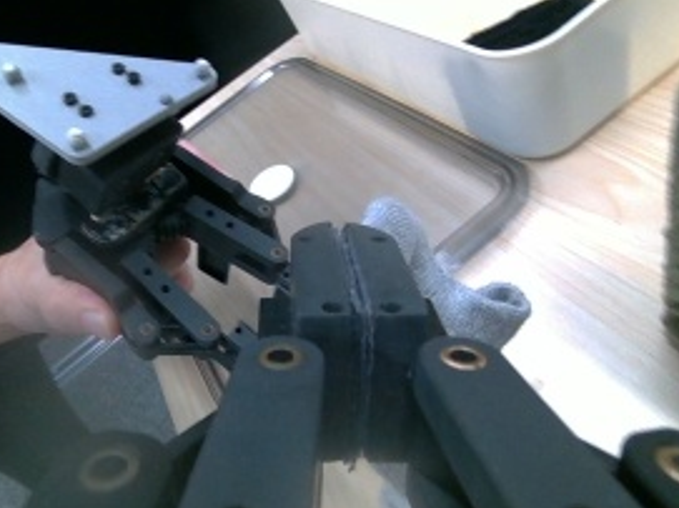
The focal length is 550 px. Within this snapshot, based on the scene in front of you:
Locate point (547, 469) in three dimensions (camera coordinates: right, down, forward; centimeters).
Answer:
(2.0, 2.1, 5.5)

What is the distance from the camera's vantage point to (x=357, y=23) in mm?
345

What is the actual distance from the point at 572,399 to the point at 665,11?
0.637ft

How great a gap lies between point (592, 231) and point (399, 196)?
106 millimetres

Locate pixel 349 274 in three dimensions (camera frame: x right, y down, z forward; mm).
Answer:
(1, 3, 95)

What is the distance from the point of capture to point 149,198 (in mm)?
221

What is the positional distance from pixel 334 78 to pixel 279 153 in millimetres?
86

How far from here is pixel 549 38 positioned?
9.65 inches

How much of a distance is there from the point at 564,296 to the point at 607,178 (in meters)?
0.072

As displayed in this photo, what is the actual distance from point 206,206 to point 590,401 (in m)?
0.171

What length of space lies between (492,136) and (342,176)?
99 mm

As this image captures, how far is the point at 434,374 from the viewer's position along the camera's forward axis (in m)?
0.071

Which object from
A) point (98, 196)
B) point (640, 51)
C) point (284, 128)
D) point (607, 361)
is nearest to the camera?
point (98, 196)

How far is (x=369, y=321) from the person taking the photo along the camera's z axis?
8.4 centimetres

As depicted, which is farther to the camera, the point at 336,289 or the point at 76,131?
the point at 76,131

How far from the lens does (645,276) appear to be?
0.242 metres

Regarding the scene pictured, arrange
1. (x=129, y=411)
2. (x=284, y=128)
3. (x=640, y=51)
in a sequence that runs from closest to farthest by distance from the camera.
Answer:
(x=640, y=51)
(x=284, y=128)
(x=129, y=411)

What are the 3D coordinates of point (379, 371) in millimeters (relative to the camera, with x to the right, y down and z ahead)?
(6, 18, 84)

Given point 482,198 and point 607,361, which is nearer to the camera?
point 607,361

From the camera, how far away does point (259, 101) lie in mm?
470

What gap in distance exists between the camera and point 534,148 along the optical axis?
0.966ft

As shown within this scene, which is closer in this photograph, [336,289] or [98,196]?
[336,289]

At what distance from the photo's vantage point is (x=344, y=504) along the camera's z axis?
0.751ft
